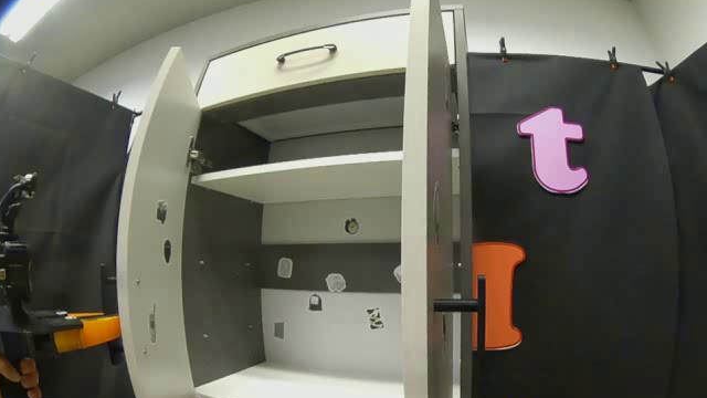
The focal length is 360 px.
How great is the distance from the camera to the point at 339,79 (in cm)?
43.3

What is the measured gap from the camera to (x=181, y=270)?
45.9 cm

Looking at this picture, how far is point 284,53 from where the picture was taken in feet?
1.59

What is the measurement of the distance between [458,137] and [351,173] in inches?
5.81

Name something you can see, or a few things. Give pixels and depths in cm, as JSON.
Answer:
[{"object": "black handle", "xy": [308, 50], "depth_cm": 46.6}]

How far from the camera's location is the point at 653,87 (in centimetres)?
59.7

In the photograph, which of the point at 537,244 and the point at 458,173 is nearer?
the point at 458,173

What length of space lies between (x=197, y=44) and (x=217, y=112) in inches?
65.13

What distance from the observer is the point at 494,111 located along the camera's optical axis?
685mm

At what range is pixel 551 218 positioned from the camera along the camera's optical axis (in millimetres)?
567

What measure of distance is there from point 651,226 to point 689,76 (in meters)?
0.42

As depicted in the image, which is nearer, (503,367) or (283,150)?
(503,367)

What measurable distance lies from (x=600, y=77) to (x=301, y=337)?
909mm

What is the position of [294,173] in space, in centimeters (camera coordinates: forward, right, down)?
(44.3, -7.5, -3.8)

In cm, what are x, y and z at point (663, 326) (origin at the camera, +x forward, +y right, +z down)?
(41.5, 55.1, 24.5)

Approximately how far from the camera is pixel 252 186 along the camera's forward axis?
52.5 centimetres

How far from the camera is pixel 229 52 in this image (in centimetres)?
55.4
